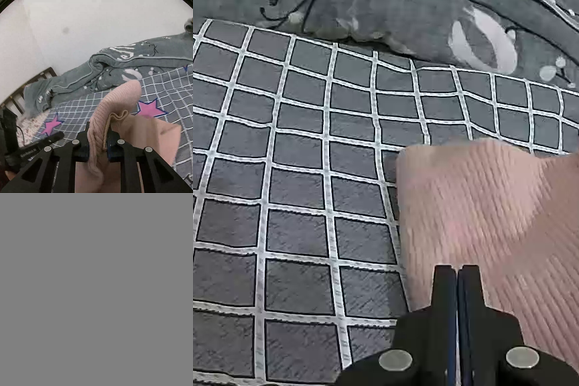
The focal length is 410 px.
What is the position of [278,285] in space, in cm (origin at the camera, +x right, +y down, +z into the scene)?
(-5.8, 4.9, 21.2)

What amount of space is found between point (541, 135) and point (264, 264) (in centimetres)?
31.5

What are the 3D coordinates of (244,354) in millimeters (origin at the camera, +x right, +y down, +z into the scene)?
(-68, 75, 177)

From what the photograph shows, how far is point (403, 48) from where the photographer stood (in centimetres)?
41.5

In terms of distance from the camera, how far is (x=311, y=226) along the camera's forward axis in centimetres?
25.1

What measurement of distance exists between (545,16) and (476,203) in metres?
0.314

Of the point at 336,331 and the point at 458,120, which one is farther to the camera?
the point at 458,120

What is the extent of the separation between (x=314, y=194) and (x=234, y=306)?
0.329ft

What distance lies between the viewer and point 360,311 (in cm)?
21.7

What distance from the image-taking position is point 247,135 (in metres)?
0.292

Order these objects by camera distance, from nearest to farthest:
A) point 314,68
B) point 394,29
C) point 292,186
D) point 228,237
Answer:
point 228,237 → point 292,186 → point 314,68 → point 394,29

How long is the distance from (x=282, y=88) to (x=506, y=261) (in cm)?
23.7

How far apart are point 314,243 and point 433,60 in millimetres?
267

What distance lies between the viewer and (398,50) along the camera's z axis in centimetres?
41.6

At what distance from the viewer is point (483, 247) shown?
0.217 m

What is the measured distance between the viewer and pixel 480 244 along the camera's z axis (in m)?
0.220

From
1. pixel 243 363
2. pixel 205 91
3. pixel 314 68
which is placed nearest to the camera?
pixel 243 363

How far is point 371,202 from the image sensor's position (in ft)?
0.928

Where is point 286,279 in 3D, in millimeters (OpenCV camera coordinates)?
(-55, 47, 217)

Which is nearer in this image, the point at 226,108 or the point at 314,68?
the point at 226,108

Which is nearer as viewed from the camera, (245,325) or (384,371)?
(384,371)

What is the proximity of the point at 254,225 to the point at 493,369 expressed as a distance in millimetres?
188

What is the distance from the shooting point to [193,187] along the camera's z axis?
242mm
